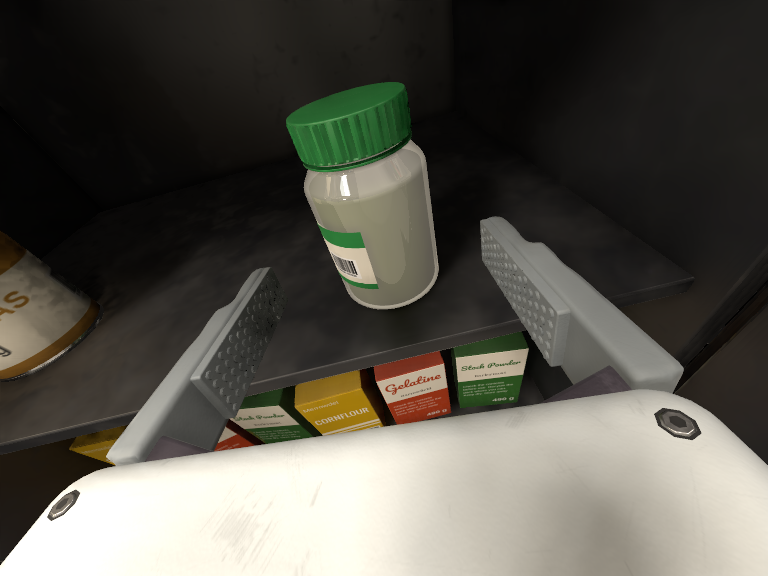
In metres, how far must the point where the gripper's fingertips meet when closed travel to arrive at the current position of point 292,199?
0.345

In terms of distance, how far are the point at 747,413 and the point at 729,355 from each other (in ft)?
0.110

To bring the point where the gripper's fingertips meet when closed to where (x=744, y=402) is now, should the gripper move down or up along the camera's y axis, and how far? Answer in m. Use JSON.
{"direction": "down", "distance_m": 0.080}

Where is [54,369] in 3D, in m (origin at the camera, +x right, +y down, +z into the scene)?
(-0.313, 0.078, 0.274)

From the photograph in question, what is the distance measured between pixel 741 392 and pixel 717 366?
18 millimetres

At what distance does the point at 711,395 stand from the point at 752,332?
5.7 cm

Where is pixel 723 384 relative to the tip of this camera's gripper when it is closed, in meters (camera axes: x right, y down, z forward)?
(0.218, 0.073, 0.037)

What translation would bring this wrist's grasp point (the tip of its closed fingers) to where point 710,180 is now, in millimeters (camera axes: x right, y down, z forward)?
(197, -51, 25)

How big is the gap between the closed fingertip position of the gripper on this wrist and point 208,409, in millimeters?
91

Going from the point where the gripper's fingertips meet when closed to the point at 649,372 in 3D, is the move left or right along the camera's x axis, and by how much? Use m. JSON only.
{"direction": "right", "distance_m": 0.056}

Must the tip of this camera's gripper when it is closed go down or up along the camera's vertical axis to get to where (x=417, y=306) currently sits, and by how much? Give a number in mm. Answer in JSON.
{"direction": "down", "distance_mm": 27}

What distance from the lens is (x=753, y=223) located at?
0.156 metres

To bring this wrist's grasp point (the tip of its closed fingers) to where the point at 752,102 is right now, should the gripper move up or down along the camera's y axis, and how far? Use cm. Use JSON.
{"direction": "up", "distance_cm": 8.0}

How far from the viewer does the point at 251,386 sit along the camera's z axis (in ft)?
0.699

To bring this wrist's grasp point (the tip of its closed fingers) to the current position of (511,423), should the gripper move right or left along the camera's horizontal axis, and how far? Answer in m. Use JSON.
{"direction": "right", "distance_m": 0.023}

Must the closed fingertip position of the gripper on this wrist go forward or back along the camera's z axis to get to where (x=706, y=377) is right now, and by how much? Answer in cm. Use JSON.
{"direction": "forward", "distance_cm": 4.8}

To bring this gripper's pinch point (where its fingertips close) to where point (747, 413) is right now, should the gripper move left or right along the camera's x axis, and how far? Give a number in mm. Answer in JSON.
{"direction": "right", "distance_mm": 218}

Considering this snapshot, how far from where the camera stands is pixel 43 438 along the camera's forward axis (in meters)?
0.225

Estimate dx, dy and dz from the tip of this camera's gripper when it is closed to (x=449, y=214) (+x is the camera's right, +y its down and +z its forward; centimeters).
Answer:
(7.5, -6.8, 16.8)

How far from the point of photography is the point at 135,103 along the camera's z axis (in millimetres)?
511
